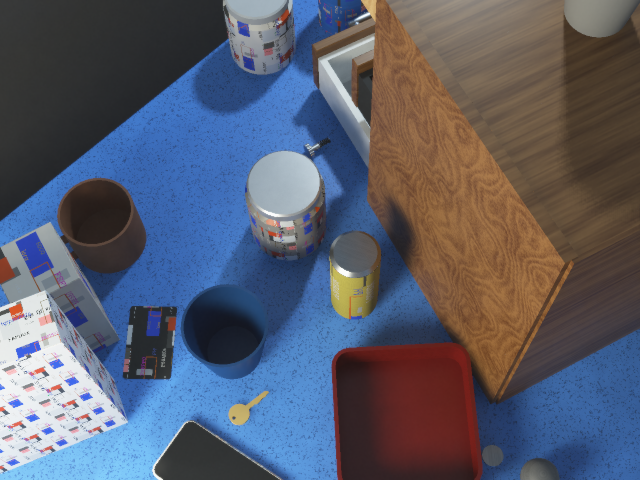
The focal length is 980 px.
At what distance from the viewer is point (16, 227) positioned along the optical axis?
46.17 inches

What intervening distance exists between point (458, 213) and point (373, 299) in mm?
226

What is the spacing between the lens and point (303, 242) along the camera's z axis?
1104 millimetres

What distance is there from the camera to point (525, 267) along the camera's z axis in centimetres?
78.8

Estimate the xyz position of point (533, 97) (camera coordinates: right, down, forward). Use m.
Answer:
(0.167, -0.112, 0.769)

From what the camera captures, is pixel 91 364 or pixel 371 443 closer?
pixel 91 364

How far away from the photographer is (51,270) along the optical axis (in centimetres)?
94.6

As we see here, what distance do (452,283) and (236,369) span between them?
9.52 inches

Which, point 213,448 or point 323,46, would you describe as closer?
point 213,448

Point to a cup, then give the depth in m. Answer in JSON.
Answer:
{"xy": [226, 330], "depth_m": 1.109}

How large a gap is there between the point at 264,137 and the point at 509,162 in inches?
20.50

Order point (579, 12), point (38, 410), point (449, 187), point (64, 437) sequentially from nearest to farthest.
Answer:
point (579, 12) → point (449, 187) → point (38, 410) → point (64, 437)

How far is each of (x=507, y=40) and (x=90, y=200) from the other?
56.0cm

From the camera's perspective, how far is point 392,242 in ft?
3.782

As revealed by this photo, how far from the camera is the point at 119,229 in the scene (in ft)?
3.819

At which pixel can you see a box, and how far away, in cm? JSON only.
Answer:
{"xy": [60, 278], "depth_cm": 94.2}

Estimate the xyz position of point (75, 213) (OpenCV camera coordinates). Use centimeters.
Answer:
(-28.4, -3.1, 113.9)

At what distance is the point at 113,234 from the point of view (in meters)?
1.162

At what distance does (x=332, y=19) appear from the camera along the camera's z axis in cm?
123.7
